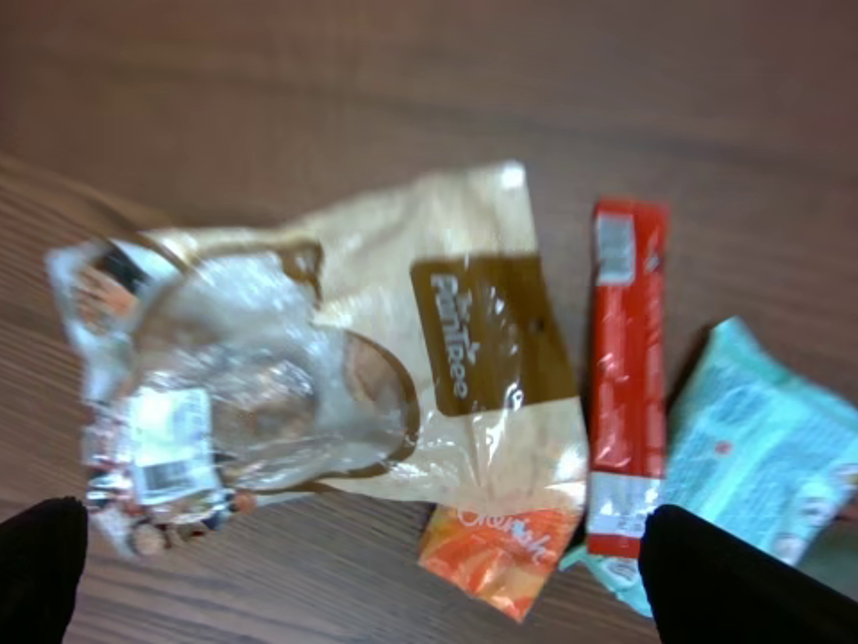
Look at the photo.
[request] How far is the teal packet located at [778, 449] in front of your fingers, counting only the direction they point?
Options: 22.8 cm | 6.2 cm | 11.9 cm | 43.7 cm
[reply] 11.9 cm
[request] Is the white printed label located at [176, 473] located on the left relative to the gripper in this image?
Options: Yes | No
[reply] Yes
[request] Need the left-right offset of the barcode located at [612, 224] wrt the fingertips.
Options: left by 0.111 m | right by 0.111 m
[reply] right by 0.111 m
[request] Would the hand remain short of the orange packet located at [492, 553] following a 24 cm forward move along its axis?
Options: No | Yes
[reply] No
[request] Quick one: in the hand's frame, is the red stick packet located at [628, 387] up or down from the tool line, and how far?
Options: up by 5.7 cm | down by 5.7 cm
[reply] down by 5.7 cm
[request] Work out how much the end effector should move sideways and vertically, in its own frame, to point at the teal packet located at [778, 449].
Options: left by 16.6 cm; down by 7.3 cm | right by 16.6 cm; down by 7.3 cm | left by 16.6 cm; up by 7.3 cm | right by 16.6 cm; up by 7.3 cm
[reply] right by 16.6 cm; down by 7.3 cm
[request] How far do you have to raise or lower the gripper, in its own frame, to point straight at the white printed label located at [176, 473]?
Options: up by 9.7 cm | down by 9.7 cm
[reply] down by 9.7 cm
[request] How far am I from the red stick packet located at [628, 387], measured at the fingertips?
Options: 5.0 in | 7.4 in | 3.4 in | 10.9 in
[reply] 7.4 in
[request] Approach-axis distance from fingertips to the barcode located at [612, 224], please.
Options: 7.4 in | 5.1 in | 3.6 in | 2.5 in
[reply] 7.4 in
